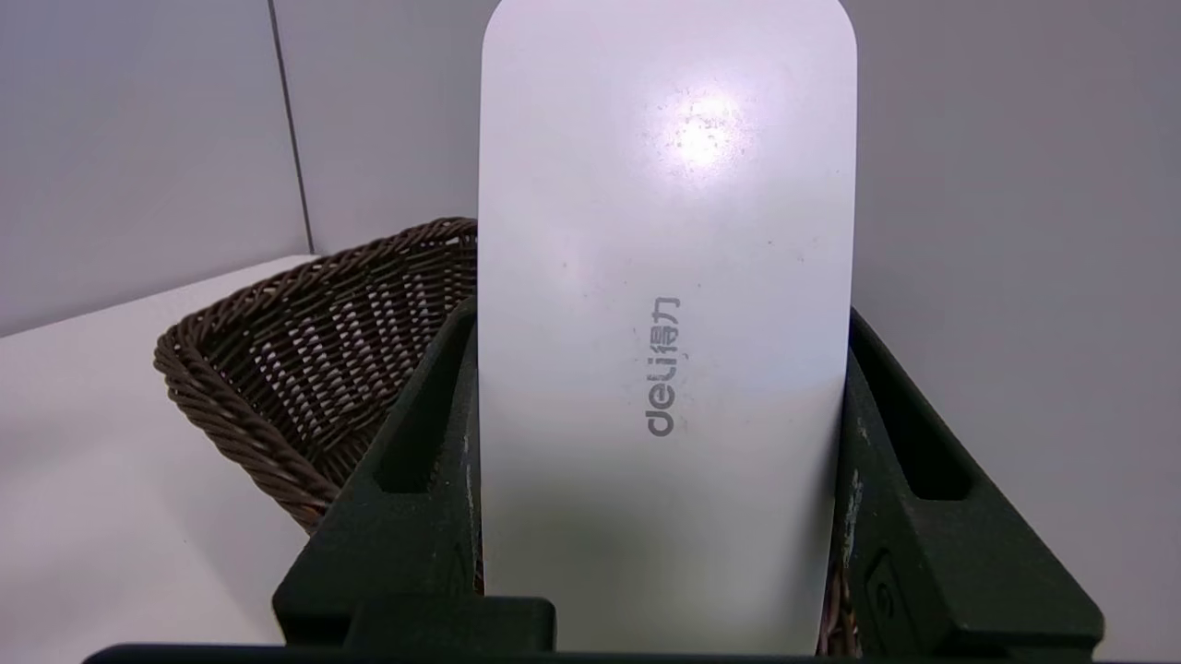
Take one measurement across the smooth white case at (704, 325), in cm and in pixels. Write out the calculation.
True size ≈ 6.4 cm
Endpoints: (479, 322), (846, 327)
Size in the image = √((846 − 479)² + (327 − 322)²) = 367 px
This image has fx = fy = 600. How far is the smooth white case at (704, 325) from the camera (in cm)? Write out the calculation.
Depth = focal length × true size / size in the image = 600 × 6.4 / 367 = 10.5 cm
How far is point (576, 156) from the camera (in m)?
0.102
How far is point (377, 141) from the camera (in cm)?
47.6
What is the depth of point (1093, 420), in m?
0.228
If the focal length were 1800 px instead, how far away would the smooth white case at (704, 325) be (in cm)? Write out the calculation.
Depth = focal length × true size / size in the image = 1800 × 6.4 / 367 = 31.4 cm
